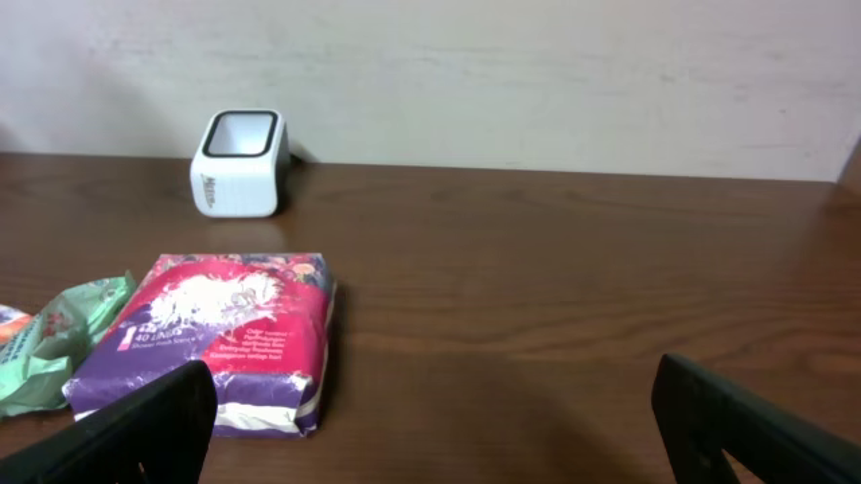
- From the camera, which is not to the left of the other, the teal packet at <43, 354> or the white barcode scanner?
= the white barcode scanner
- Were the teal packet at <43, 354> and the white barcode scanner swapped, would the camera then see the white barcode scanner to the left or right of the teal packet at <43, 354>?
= left
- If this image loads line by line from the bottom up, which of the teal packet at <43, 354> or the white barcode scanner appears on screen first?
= the teal packet
